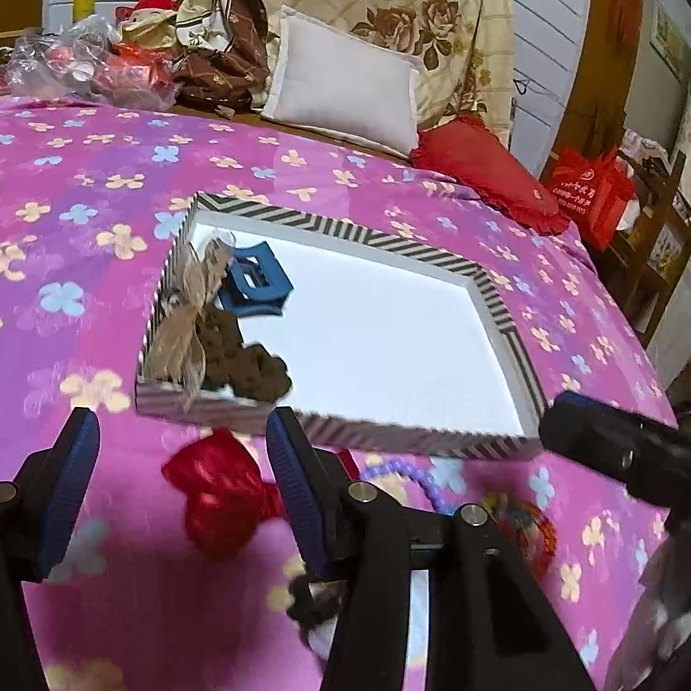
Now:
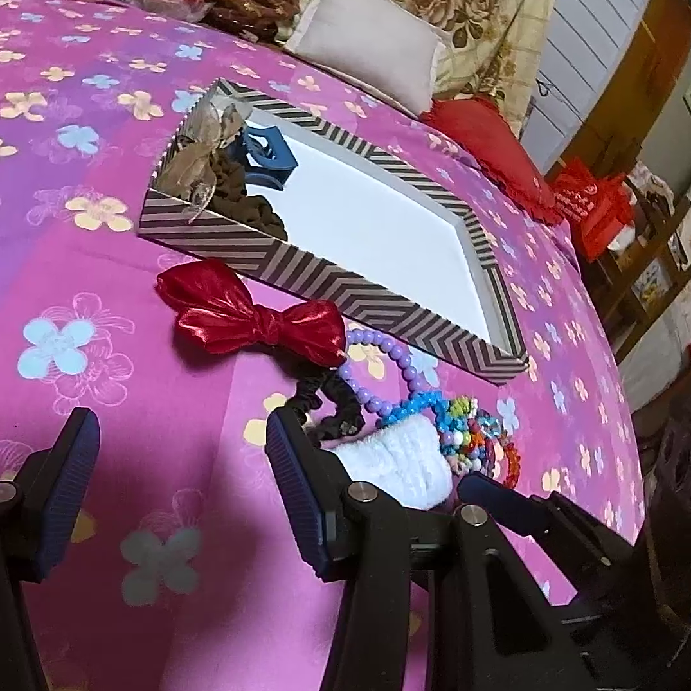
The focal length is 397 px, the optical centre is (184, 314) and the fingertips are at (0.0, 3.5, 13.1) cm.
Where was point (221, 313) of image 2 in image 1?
[230, 496]
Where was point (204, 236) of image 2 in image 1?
[203, 412]
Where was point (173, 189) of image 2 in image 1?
[163, 375]
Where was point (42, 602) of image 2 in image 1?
out of view
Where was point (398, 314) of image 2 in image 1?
[415, 440]
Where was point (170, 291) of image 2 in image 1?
[176, 483]
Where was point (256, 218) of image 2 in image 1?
[255, 376]
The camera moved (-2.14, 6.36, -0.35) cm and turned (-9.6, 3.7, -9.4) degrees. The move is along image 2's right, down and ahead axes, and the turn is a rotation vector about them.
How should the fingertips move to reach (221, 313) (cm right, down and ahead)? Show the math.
Match in image 1: (230, 496)
Lens distortion: too large to triangulate
Depth by eye ≈ 19.7 cm
Right of the camera = (x - centre x) · depth / focal length = (221 - 184) · 19.7 / 397 = 1.8 cm
Down from the camera = (y - centre y) · depth / focal length = (313 - 314) · 19.7 / 397 = 0.0 cm
Offset = (right, down, depth) - fingertips = (1.8, 0.0, 19.7) - (0.0, 3.5, 13.1) = (1.8, -3.5, 6.6) cm
Between the fingers? no
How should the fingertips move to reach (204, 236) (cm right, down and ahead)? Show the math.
Match in image 1: (203, 412)
Lens distortion: small
Without the rotation = (203, 412) rotated by (9.6, -3.7, 9.4) degrees = (167, 344)
Parallax in y = 344 - 236 = 108 px
Pixels from centre = 344 - 314 = 30 px
Depth = (focal length · move down - pixels from centre · move ahead) / parallax = (397 · 6.36 - 30 · (-0.35)) / 108 = (2524.92 - (-10.5)) / 108 = 2535.42 / 108 = 23.5 cm
Right of the camera = (x - centre x) · depth / focal length = (204 - 184) · 23.5 / 397 = 1.2 cm
Down from the camera = (y - centre y) · depth / focal length = (236 - 314) · 23.5 / 397 = -4.6 cm
Offset = (right, down, depth) - fingertips = (1.2, -4.6, 23.5) - (0.0, 3.5, 13.1) = (1.2, -8.1, 10.4) cm
Between the fingers? no
